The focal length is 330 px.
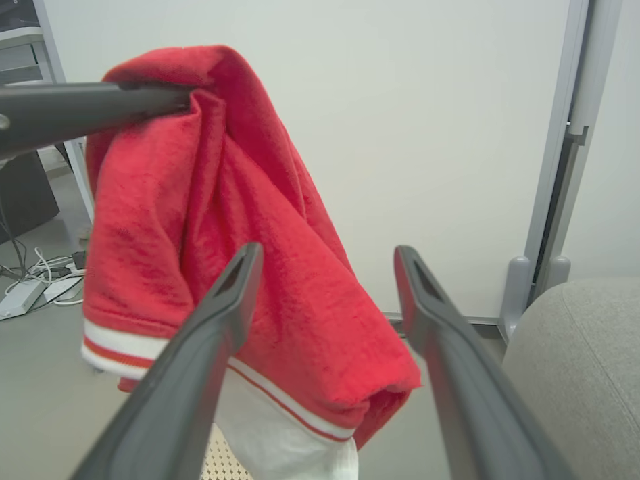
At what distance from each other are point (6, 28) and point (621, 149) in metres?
1.31

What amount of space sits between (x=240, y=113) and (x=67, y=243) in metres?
1.80

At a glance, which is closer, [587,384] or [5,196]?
[587,384]

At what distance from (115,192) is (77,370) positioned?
922mm

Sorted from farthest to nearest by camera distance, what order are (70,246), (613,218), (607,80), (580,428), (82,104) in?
(70,246)
(613,218)
(607,80)
(580,428)
(82,104)

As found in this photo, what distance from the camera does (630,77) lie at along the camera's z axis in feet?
1.62

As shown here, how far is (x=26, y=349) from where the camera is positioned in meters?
0.88

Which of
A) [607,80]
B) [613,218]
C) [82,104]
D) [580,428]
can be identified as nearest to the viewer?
[82,104]

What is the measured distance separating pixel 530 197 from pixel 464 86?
24.7cm

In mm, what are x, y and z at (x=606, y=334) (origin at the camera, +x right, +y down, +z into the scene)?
(296, 98, 322)

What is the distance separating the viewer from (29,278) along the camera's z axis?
1170mm

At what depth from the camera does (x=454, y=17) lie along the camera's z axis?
0.51 meters

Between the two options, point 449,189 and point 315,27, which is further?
point 449,189

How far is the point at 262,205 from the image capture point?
133 millimetres

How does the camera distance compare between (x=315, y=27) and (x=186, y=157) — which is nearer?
(x=186, y=157)

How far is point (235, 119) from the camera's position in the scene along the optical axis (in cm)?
13.3

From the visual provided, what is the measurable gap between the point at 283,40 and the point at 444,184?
395mm

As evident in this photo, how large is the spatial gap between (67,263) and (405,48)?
1367mm

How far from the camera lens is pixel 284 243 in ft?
0.43

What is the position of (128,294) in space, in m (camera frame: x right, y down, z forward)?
(-0.065, 0.018, 0.113)

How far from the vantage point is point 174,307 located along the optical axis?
0.12m

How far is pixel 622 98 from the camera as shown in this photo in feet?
1.67

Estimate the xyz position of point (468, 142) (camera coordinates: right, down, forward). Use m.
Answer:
(0.270, -0.179, 0.591)
